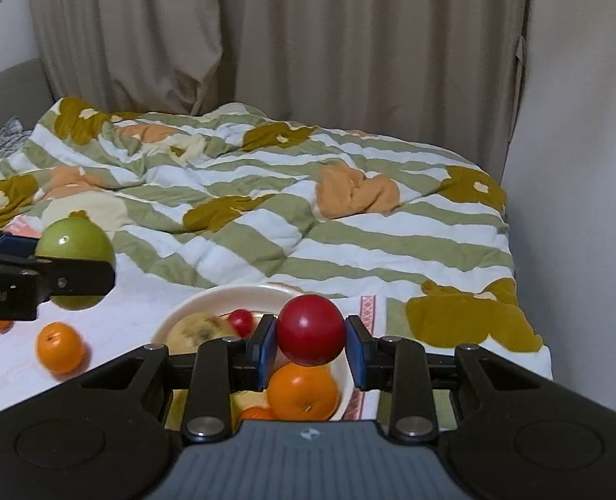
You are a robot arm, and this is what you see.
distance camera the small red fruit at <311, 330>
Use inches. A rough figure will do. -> 5
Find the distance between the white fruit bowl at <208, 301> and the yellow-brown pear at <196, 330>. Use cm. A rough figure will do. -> 8
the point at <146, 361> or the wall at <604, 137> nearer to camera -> point at <146, 361>
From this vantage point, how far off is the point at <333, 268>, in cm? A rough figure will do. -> 72
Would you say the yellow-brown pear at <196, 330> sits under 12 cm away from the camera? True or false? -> false
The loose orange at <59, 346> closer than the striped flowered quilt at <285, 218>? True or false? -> true
